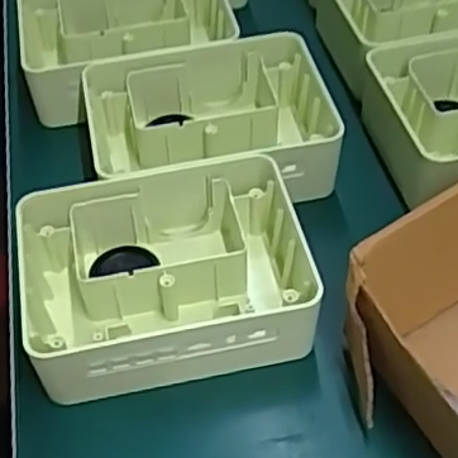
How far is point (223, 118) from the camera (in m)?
0.44
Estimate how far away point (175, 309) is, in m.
0.37
